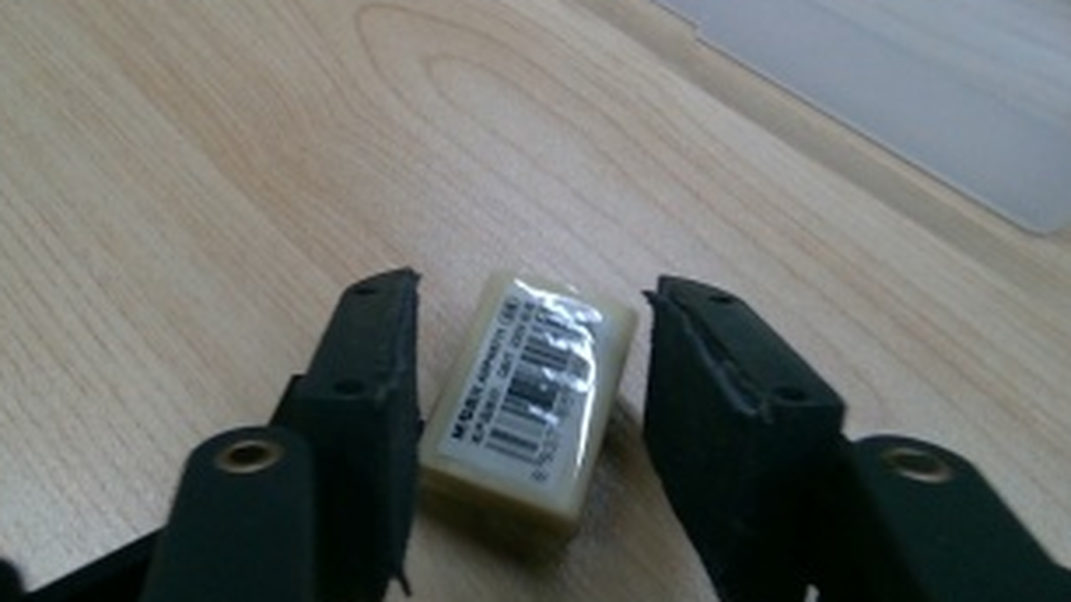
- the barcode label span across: 1.4 cm
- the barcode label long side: 2.4 cm
